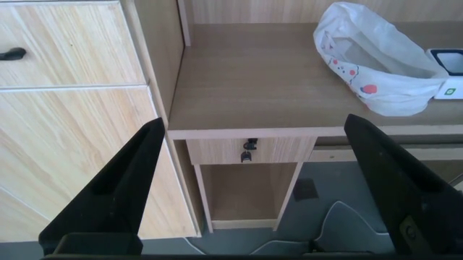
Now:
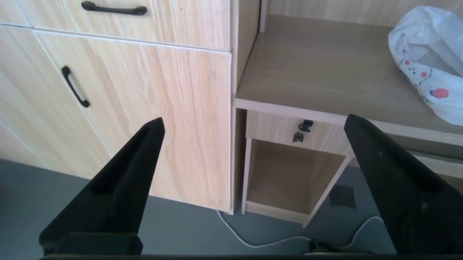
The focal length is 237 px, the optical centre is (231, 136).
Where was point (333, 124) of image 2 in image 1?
[278, 137]
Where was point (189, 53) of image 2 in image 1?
[98, 93]
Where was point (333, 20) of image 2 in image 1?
[260, 22]
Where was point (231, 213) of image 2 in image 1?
[198, 236]
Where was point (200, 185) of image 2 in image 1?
[157, 219]
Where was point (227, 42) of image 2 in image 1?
[140, 75]
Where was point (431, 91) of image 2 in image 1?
[361, 88]
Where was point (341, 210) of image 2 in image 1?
[305, 204]
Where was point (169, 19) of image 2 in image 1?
[60, 59]
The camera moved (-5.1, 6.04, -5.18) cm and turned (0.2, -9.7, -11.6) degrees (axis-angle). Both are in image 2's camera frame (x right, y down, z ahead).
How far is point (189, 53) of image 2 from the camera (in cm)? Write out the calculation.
Match in image 1: (98, 93)
Lens distortion: small
With the camera's turn undone = (98, 93) rotated by (-0.2, 9.7, 11.6) degrees = (157, 77)
Parallax in x = 157 − 189 = -32 px
Pixels from centre = 157 − 231 = -74 px
Depth = (focal length × move right − pixels from centre × move ahead) ÷ parallax = (237 × (-5.1) − (-74) × (-5.18)) ÷ (-32) = (-1208.7 − 383.32) ÷ (-32) = -1592.02 ÷ (-32) = 49.8 cm
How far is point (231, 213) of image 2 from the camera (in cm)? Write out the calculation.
Match in image 1: (198, 236)
Lens distortion: small
With the camera's turn undone = (198, 236) rotated by (-0.2, 9.7, 11.6) degrees = (219, 231)
Parallax in y = 231 − 213 = 18 px
Pixels from centre = 231 − 136 = 95 px
Depth = (focal length × move down − pixels from centre × move ahead) ÷ parallax = (237 × 6.04 − 95 × (-5.18)) ÷ 18 = (1431.48 − (-492.1)) ÷ 18 = 1923.58 ÷ 18 = 106.9 cm
